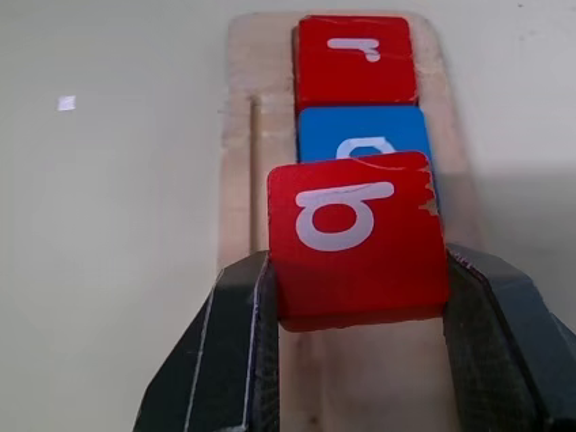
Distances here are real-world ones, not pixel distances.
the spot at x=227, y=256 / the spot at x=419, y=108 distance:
2.5 in
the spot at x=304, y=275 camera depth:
3.7 in
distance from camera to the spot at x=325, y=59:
5.6 in
